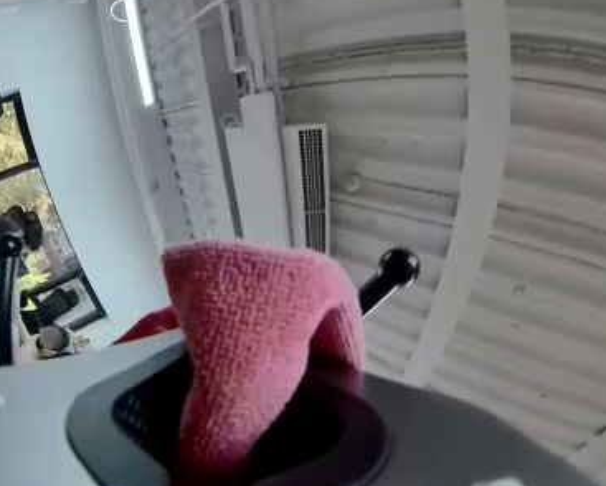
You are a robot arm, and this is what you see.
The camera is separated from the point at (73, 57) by 1.61 m.
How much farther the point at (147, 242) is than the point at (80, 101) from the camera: 1.34 m.
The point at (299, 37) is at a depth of 1.23 m.
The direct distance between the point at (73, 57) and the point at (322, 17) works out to 2.96 m.
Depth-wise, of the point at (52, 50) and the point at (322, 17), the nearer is the point at (322, 17).
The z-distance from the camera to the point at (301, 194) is 1.41 m.
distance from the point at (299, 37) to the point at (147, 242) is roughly 3.31 m
